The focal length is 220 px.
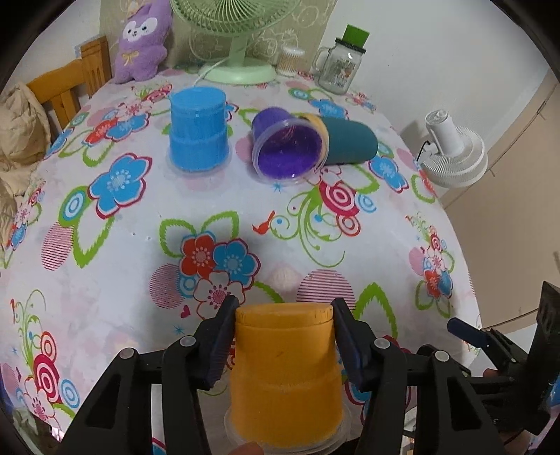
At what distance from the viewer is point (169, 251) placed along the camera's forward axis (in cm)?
16.8

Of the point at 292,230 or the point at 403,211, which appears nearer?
the point at 292,230

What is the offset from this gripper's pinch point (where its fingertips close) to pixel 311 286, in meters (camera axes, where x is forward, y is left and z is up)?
(0.054, -0.026, -0.002)

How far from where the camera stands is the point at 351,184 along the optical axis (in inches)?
10.10

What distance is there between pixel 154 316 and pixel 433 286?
302mm

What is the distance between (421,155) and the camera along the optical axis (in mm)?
588

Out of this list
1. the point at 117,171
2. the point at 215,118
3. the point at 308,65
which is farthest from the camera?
the point at 308,65

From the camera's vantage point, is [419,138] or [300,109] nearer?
[300,109]

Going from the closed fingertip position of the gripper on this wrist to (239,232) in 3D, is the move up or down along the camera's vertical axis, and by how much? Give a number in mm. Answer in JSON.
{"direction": "up", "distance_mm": 45}

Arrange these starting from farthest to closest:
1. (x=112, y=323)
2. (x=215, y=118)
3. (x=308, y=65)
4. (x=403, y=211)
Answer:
(x=308, y=65) > (x=403, y=211) > (x=215, y=118) > (x=112, y=323)

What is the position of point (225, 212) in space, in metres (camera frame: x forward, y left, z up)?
(0.197, 0.053, 0.030)

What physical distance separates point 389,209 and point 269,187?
0.522 feet

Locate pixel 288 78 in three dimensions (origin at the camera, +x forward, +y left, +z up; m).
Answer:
(0.393, -0.014, 0.389)

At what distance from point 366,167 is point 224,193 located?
20.7 centimetres

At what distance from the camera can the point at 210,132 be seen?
0.561 feet

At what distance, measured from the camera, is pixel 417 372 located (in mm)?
61

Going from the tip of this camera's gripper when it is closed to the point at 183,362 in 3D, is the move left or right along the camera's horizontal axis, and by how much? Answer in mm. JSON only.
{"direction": "left", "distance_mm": 35}

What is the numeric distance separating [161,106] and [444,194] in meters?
1.418

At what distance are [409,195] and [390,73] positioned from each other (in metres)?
0.504

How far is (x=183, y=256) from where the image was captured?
0.169 meters

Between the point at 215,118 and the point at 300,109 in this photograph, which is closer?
the point at 215,118

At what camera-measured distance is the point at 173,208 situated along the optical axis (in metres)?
0.186

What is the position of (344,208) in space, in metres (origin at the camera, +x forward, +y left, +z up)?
(0.235, -0.071, 0.041)

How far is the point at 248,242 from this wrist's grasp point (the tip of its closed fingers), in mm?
75

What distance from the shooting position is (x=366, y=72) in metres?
0.451

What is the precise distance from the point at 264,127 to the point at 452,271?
1.026 ft

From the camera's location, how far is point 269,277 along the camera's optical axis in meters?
0.179
